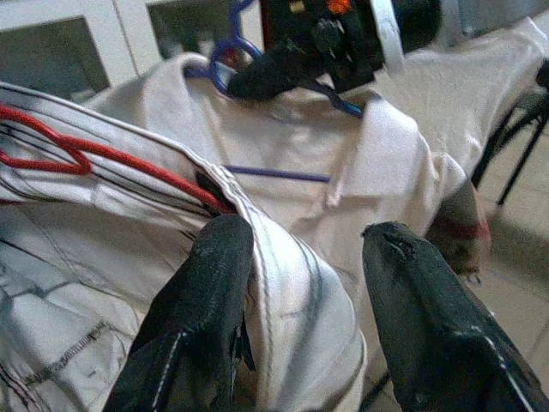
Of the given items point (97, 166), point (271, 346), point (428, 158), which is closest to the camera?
point (271, 346)

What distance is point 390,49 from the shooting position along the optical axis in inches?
8.02

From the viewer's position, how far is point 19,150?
0.171m

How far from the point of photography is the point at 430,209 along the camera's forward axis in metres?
0.280

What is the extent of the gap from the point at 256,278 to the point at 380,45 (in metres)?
0.165

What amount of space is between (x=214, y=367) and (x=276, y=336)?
40mm

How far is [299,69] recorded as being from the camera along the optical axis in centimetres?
22.5

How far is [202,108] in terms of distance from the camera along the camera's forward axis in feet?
0.919

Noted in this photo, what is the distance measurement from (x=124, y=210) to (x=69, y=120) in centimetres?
5.5

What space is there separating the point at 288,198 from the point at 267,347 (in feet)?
0.644

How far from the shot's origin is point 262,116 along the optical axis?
0.283 m

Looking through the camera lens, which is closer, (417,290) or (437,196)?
(417,290)

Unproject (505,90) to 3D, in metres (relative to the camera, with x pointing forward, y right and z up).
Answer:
(0.537, 0.353, 0.180)

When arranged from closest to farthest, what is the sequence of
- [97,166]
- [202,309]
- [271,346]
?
[202,309] < [271,346] < [97,166]

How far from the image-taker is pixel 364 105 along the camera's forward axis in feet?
0.826

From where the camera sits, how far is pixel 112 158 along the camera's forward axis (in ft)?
0.470

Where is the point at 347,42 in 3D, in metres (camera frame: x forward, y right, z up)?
(0.204, 0.041, 0.096)

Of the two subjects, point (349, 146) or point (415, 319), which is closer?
point (415, 319)

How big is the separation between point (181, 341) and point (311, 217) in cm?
23.3

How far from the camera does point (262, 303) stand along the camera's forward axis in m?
0.102

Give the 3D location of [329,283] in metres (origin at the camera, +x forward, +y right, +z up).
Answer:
(0.131, 0.020, -0.029)

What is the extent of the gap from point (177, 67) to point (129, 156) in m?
0.149

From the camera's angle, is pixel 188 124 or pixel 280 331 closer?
pixel 280 331
